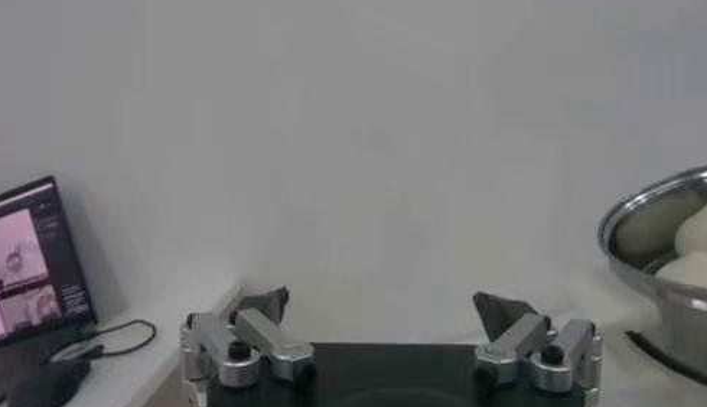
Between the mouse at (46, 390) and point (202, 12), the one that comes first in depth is the mouse at (46, 390).
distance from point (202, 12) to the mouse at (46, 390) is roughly 0.534 meters
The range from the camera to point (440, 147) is 0.695 meters.
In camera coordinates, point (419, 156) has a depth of 0.703 meters.
